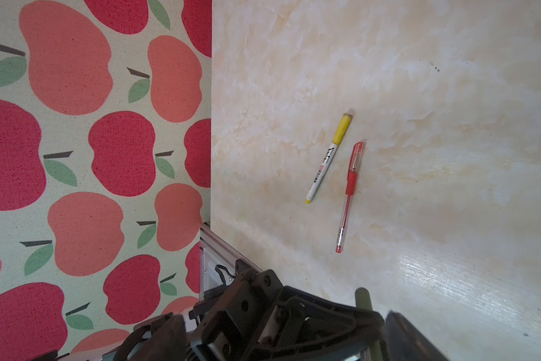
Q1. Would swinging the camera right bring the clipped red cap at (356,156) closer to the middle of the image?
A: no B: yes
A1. B

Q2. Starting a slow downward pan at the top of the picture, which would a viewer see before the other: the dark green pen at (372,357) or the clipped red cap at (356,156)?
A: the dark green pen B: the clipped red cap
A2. B

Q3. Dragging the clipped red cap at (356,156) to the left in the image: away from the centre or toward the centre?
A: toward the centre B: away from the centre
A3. A

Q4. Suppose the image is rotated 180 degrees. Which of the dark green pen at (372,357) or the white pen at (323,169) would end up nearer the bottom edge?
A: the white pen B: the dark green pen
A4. A

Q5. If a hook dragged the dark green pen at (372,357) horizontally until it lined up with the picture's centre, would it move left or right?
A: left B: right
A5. A

